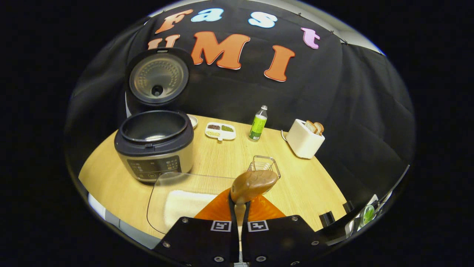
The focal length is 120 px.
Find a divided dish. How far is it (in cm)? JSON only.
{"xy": [220, 131], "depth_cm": 64.8}
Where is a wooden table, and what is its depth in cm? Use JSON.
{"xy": [296, 185], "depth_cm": 38.3}
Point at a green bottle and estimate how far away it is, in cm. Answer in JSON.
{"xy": [258, 127], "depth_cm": 60.1}
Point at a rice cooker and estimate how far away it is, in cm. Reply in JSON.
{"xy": [153, 146], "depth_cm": 21.0}
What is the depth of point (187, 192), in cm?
27.1
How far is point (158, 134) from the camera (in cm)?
37.4
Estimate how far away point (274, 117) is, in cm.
86.2
